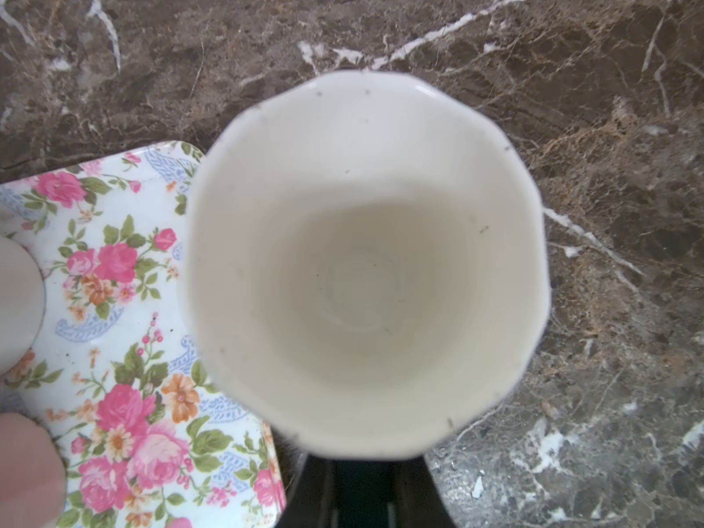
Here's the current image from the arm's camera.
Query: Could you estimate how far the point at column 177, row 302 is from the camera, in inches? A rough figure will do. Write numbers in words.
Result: Seven inches.
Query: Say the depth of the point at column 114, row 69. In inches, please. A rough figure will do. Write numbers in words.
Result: Eight inches.
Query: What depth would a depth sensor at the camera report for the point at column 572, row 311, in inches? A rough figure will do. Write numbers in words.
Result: Seven inches.
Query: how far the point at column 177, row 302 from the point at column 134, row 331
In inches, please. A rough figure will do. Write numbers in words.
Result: One inch.
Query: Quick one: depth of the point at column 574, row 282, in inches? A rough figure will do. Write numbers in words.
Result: Seven inches.
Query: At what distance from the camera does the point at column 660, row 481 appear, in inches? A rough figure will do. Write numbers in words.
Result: Seven inches.
